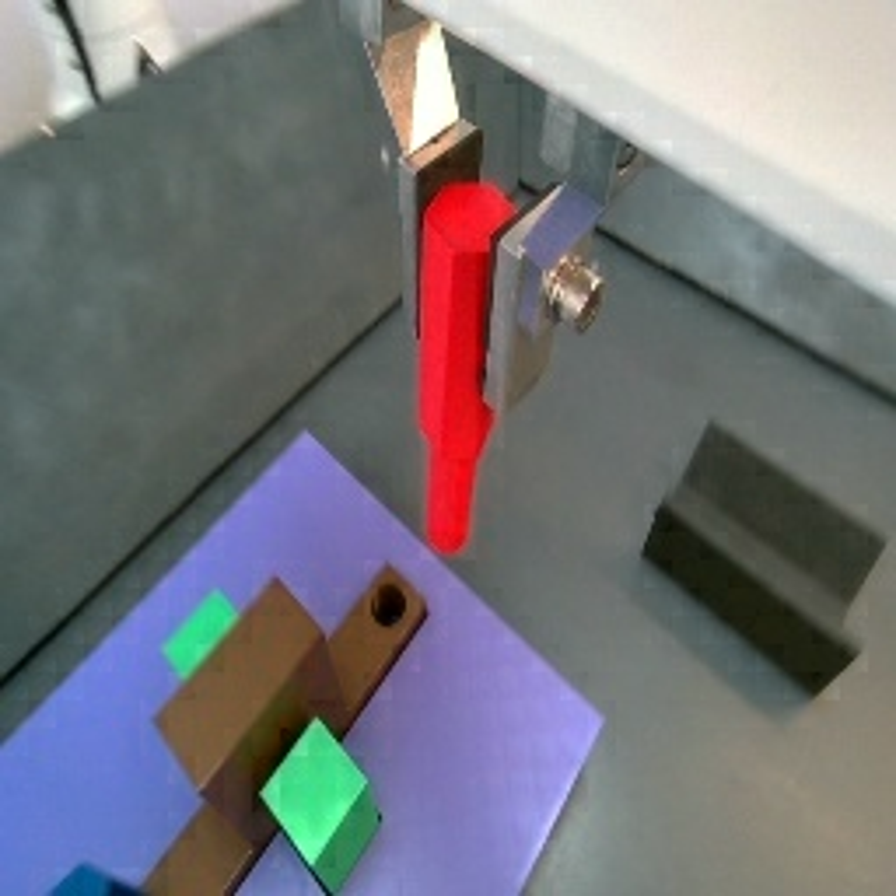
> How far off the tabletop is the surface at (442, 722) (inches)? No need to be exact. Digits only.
2
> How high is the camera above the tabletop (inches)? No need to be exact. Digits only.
13
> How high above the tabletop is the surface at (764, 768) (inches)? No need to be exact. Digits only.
0
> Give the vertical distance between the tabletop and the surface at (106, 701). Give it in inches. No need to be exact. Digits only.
2
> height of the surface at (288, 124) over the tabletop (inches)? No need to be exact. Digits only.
5
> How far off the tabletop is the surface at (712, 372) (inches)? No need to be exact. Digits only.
0
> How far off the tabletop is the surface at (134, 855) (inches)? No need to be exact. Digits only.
2
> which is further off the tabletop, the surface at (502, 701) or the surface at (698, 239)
surface at (502, 701)
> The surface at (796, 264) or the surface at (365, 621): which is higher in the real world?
surface at (365, 621)
